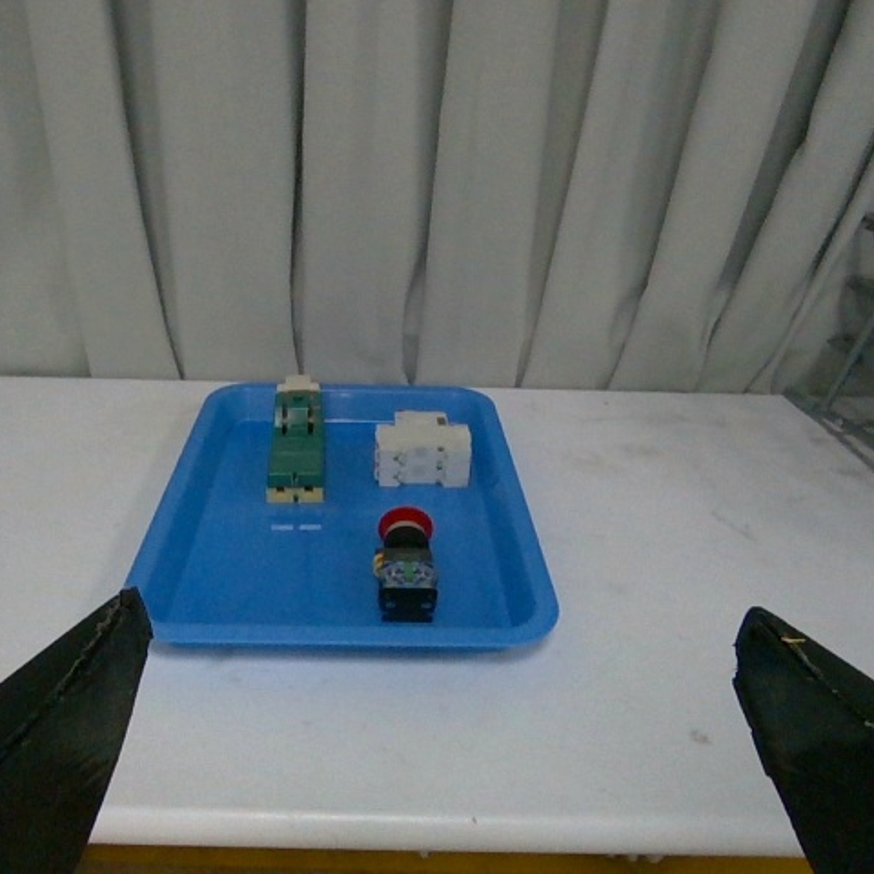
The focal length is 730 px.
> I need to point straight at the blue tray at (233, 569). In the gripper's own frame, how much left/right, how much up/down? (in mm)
100 millimetres to the left, then 258 millimetres down.
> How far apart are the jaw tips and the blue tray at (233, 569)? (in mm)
423 millimetres.
